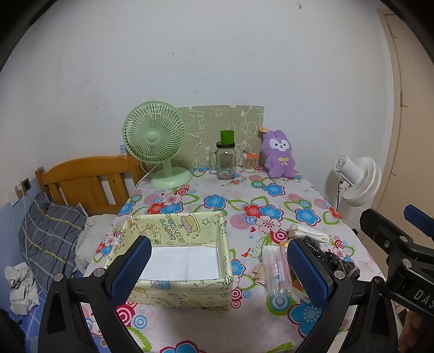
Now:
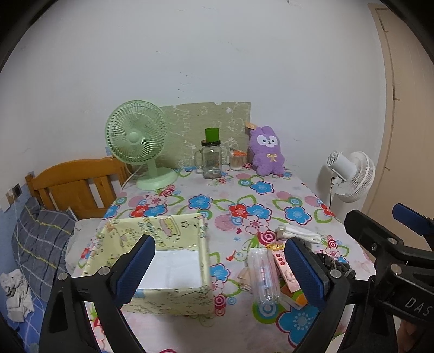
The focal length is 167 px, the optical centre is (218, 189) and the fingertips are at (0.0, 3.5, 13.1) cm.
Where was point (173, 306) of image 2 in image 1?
[194, 298]
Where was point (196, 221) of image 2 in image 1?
[216, 218]
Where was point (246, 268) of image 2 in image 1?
[261, 264]
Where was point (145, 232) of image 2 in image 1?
[165, 229]
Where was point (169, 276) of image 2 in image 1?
[188, 270]
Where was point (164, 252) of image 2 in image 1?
[182, 248]
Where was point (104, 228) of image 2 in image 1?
[125, 223]
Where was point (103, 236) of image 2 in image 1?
[124, 231]
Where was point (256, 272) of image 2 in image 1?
[270, 267]
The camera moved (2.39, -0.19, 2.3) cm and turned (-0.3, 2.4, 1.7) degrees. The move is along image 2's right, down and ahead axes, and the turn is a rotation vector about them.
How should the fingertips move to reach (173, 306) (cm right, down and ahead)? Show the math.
In image 1: (194, 298)
Lens distortion: too large to triangulate
Estimated depth: about 18.5 cm
Right of the camera: about -6.3 cm
Down from the camera: about 16.3 cm
From the fingertips = (right, down, depth) - fingertips = (-6.3, 16.3, 18.5) - (0.0, 3.5, 13.1) = (-6.3, 12.8, 5.4) cm
Between the fingers? no
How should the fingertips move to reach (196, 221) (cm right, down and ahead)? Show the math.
In image 1: (216, 218)
Lens distortion: small
Corrected for the turn = (216, 218) rotated by (0.3, -2.4, -1.7) degrees = (210, 217)
Parallax in x = 210 - 196 = 14 px
Pixels from centre = 210 - 218 = -8 px
Depth = (focal length * move right - pixels from centre * move ahead) / parallax = (167 * 2.39 - (-8) * 2.3) / 14 = (399.13 - (-18.4)) / 14 = 417.53 / 14 = 29.8 cm
Right of the camera = (x - centre x) * depth / focal length = (196 - 218) * 29.8 / 167 = -3.9 cm
Down from the camera = (y - centre y) * depth / focal length = (221 - 189) * 29.8 / 167 = 5.7 cm
From the fingertips = (right, down, depth) - fingertips = (-3.9, 5.7, 29.8) - (0.0, 3.5, 13.1) = (-3.9, 2.2, 16.7) cm
Between the fingers? no
